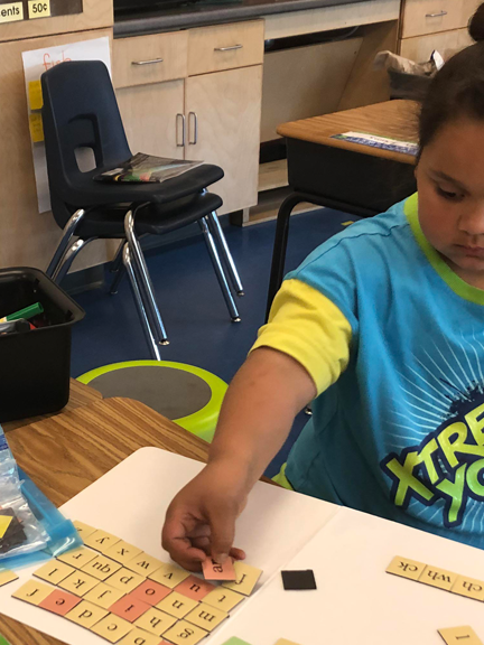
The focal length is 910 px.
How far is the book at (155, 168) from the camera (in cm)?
267.0
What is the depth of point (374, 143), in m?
2.100
